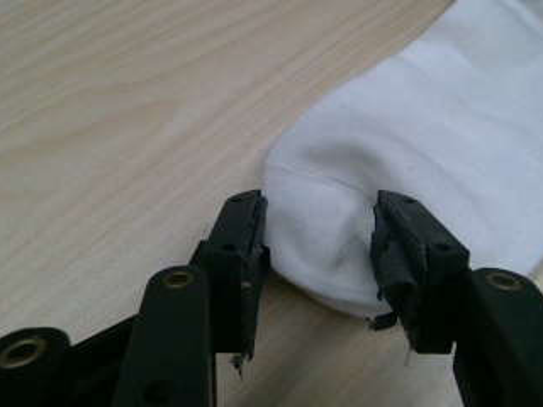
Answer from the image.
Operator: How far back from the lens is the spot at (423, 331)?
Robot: approx. 0.07 metres
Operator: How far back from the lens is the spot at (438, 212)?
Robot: approx. 0.10 metres
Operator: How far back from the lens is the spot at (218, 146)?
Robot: approx. 0.13 metres
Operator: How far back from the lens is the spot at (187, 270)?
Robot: approx. 0.07 metres
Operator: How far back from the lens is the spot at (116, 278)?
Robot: approx. 0.11 metres
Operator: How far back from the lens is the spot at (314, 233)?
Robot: approx. 0.09 metres
